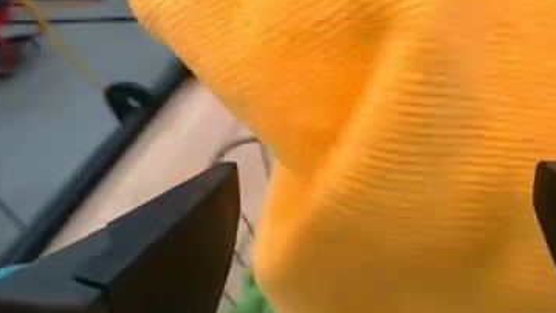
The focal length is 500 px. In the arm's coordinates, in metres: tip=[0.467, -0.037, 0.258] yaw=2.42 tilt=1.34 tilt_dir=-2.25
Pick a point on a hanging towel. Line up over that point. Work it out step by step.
Hanging towel: at (414, 87)
Where the gripper would land: (398, 270)
Error right in the image ≈ 0.009 m
Error up in the image ≈ 0.020 m
Image right, in the arm's axes = (cos(yaw), sin(yaw)) = (cos(2.42), sin(2.42)) = (-0.751, 0.661)
Image up, in the arm's axes = (-sin(yaw), cos(yaw)) = (-0.661, -0.751)
Move = error right × image right + error up × image up = 0.009 × (-0.751, 0.661) + 0.020 × (-0.661, -0.751) = (-0.020, -0.009) m
New position = tip + move = (0.467, -0.037) + (-0.020, -0.009) = (0.447, -0.046) m
Length of the move = √((-0.020)² + (-0.009)²) = 0.022 m
Already lined up (within 0.02 m)? 0.022 ≥ 0.02, so no
